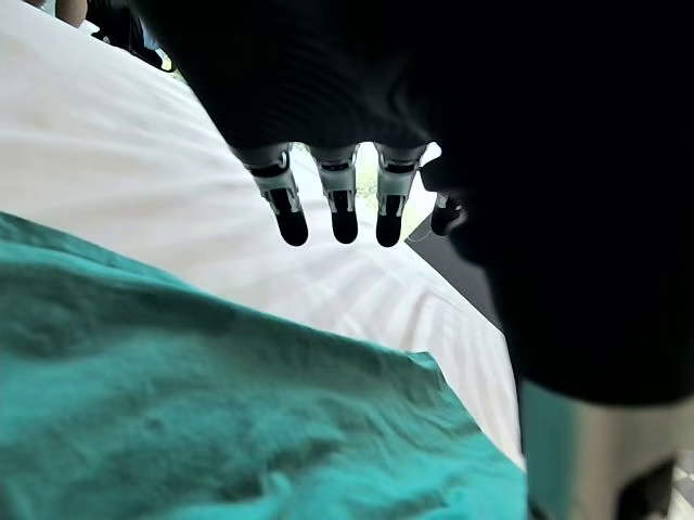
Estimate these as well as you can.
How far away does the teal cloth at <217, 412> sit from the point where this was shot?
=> Estimated at 0.089 metres.
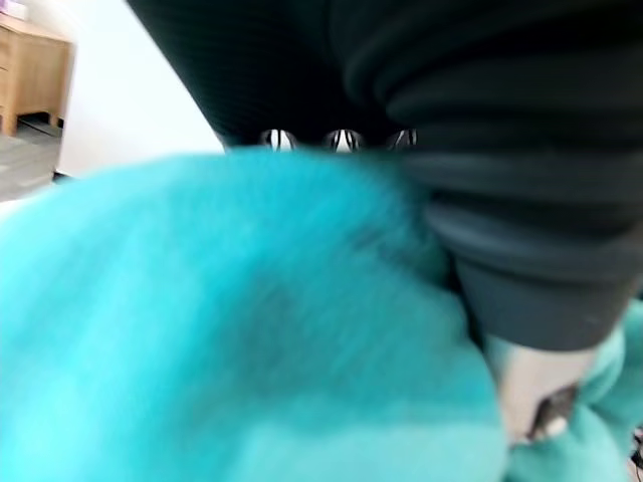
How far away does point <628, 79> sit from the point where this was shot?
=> Estimated at 0.055 metres.
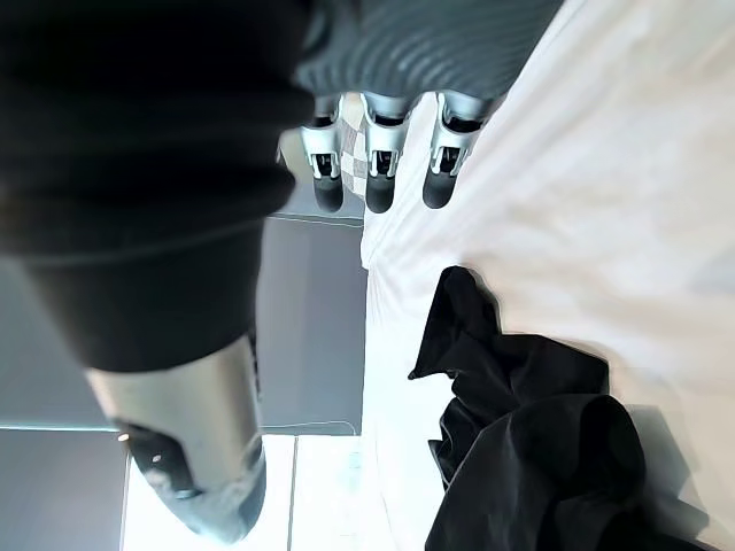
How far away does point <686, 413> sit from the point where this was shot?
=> Estimated at 0.118 metres.
